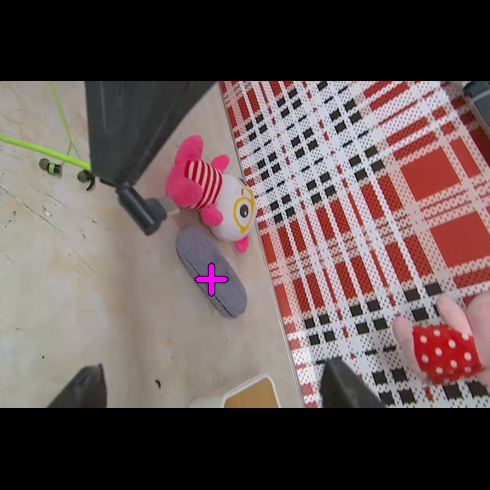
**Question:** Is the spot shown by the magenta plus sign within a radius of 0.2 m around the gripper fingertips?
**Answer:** no

